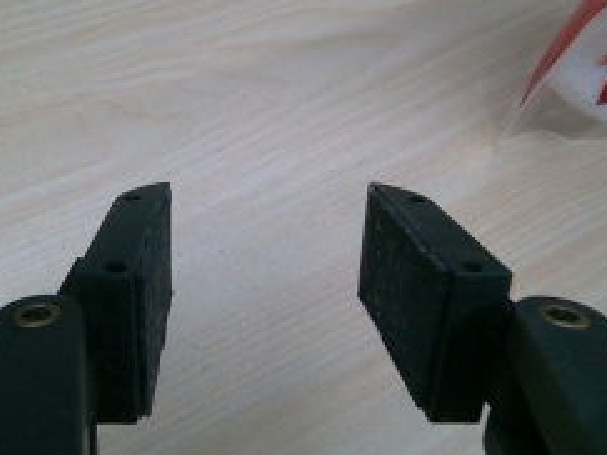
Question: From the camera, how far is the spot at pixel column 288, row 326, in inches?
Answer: 6.3

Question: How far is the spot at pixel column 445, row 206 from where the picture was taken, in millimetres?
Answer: 191

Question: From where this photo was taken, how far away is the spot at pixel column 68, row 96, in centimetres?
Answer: 18.2

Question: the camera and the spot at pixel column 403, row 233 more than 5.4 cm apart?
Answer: Yes.

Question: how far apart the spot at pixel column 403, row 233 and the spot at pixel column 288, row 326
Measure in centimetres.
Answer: 7.2

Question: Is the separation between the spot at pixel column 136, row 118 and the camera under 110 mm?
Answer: No.

